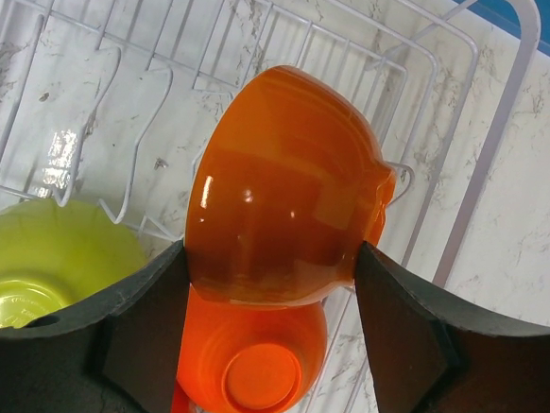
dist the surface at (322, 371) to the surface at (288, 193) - 23 centimetres
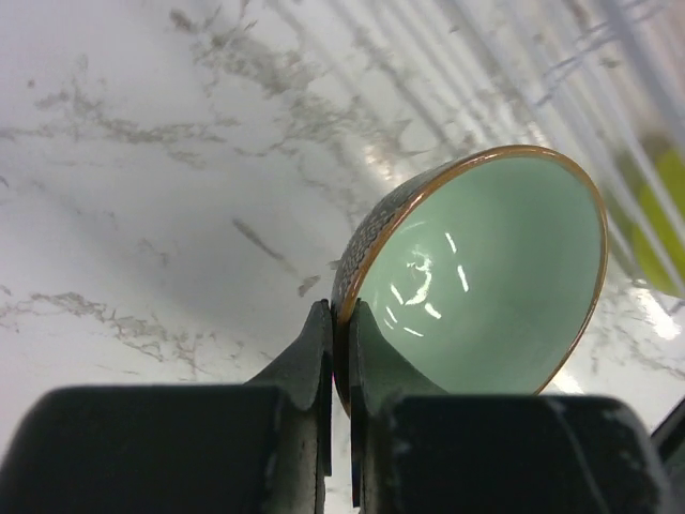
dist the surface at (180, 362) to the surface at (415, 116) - 20 centimetres
